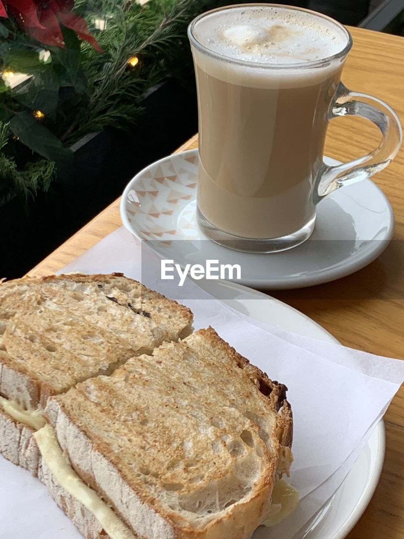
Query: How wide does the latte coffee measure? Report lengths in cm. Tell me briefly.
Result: Edge to edge, the latte coffee spans 6.5 cm.
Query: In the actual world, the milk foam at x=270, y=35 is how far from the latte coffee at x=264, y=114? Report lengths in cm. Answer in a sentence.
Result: The straight-line distance between the milk foam at x=270, y=35 and the latte coffee at x=264, y=114 is 4.4 cm.
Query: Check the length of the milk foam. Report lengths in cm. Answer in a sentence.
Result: In real life, the milk foam is about 7.8 cm long.
